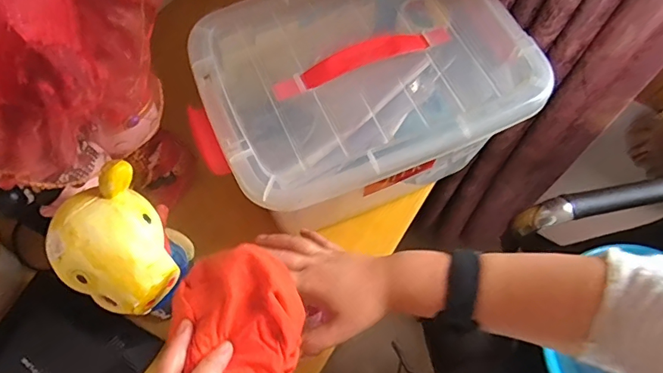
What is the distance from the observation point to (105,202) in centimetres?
37.5

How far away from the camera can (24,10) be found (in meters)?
0.283

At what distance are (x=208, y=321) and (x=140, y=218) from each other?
0.110 m

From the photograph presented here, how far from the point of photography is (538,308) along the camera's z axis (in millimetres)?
373

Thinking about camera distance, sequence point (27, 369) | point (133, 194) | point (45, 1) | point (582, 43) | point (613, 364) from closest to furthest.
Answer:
point (45, 1) < point (613, 364) < point (133, 194) < point (27, 369) < point (582, 43)

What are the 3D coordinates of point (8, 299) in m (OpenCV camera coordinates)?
(-0.378, 0.132, 0.520)

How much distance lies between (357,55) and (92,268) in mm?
320

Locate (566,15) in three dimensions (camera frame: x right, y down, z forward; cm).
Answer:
(29.2, -21.3, 58.9)

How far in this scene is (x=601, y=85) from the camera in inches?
28.07

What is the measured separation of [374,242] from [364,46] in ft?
0.826

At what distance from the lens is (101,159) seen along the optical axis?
45.9cm

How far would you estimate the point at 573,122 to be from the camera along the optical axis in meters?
0.812

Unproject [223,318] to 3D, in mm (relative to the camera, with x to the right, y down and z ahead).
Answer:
(-81, 98, 339)

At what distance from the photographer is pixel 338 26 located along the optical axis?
540mm

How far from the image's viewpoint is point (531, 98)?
47.5 cm

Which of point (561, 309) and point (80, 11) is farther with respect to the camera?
point (561, 309)

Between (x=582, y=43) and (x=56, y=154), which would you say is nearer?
(x=56, y=154)

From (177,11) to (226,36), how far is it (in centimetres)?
26.3

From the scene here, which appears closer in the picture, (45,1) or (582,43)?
(45,1)

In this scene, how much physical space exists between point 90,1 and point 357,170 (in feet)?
0.853

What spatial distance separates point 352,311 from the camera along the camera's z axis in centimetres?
40.8

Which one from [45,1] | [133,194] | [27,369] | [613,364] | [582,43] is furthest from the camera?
[582,43]

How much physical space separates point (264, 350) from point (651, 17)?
60.8cm
